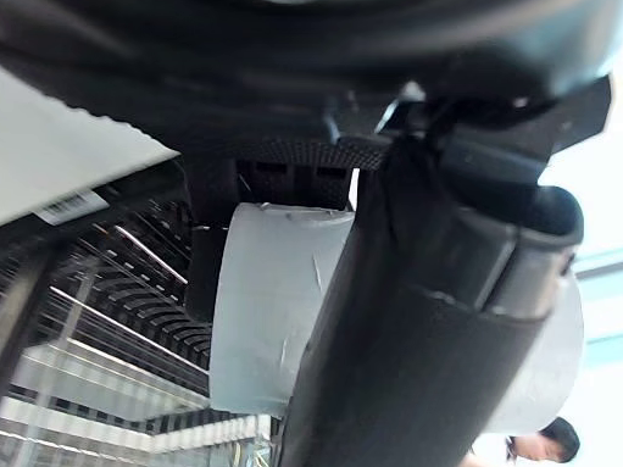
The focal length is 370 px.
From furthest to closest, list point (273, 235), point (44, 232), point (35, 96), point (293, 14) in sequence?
point (44, 232)
point (35, 96)
point (273, 235)
point (293, 14)

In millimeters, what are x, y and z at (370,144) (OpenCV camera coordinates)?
(13, -19, 80)

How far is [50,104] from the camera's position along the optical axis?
0.217 metres

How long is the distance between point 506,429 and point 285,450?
82 mm

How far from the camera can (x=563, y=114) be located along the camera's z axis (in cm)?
5.1

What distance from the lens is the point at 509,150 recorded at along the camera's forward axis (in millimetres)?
50

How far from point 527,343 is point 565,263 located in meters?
0.013

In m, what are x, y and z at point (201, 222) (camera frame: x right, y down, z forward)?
(-0.033, -0.003, 0.116)

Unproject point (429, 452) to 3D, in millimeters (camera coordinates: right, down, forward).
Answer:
(20, 37, 59)

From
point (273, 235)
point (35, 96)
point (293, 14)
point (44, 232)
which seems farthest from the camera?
point (44, 232)

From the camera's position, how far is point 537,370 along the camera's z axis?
11.1cm

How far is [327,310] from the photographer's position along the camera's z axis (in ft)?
0.210

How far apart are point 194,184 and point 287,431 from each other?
0.071m

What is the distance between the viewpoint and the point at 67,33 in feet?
0.156

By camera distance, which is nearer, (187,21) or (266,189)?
(187,21)

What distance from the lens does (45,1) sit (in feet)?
0.147

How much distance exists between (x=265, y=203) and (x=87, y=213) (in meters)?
0.230

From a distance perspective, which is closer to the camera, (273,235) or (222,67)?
(222,67)

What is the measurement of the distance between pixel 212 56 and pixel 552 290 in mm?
56

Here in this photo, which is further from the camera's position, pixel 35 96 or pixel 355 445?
pixel 35 96

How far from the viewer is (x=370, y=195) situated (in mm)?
57

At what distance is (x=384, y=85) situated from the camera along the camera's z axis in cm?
4.8

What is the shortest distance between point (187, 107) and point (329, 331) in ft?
0.133
